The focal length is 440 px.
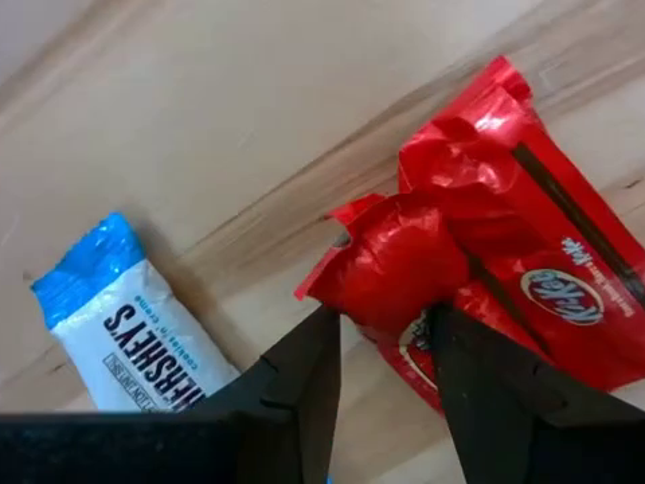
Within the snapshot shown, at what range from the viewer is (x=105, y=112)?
0.348 ft

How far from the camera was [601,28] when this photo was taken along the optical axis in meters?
0.089

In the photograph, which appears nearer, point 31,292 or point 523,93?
point 523,93

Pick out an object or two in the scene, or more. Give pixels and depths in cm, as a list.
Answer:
- red wrapper (505, 256): 9.1 cm

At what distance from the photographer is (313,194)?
10.7cm

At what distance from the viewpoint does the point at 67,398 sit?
13.5 centimetres

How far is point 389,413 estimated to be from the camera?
0.125 metres

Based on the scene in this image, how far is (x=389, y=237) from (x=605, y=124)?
0.057 metres

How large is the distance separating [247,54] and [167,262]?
5.6 centimetres

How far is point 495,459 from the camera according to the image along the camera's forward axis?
0.228 feet

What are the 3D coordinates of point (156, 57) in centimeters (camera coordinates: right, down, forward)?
(-3.7, -4.2, 10.1)

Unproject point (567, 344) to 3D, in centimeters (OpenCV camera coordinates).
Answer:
(5.7, 2.4, 9.7)

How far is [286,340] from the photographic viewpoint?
0.270 ft

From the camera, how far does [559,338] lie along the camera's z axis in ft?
0.316

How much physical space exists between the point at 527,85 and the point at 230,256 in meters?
0.080

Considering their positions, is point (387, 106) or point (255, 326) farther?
point (255, 326)

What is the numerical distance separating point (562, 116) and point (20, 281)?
14.5cm

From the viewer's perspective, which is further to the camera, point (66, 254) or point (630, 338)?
point (66, 254)
